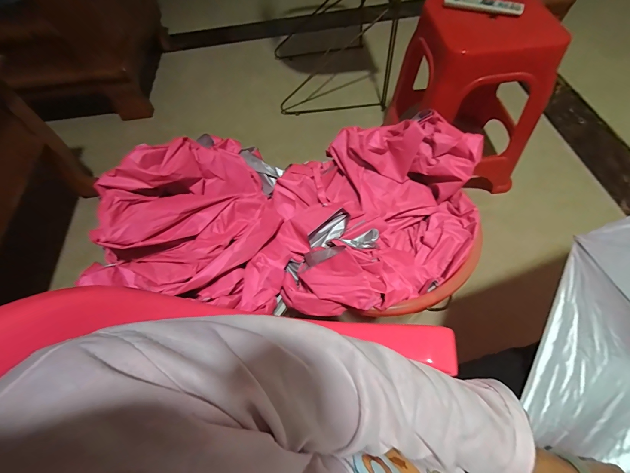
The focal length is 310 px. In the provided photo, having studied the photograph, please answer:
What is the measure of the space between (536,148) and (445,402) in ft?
3.718

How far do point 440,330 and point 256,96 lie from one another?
140.2 centimetres

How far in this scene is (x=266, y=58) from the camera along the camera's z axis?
1.425 metres

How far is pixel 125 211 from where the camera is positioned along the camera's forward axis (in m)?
0.483

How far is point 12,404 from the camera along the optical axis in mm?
139

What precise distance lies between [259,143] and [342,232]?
88.3cm

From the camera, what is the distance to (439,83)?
0.790 meters

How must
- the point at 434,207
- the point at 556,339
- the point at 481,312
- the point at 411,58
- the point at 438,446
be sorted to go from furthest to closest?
the point at 411,58
the point at 481,312
the point at 434,207
the point at 556,339
the point at 438,446

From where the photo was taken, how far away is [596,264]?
0.424 meters

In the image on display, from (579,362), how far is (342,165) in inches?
19.03

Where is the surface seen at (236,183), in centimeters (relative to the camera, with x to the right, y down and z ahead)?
(-15.2, -10.2, 60.7)

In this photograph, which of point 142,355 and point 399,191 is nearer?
point 142,355

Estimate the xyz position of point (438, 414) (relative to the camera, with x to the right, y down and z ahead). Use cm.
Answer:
(12.0, 17.3, 30.3)

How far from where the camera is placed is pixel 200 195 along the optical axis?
1.881ft

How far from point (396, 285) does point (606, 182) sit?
3.035 feet

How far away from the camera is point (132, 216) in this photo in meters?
0.479

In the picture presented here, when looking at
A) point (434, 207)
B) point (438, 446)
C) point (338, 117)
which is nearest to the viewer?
point (438, 446)

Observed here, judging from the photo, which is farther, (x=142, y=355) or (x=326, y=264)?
(x=326, y=264)

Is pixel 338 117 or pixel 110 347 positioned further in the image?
pixel 338 117

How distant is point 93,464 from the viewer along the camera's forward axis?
0.139 meters

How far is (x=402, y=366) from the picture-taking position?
1.032 feet

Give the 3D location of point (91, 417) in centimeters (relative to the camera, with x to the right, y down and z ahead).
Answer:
(-10.3, 8.3, 14.3)

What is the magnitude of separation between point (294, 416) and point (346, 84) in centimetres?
138.2
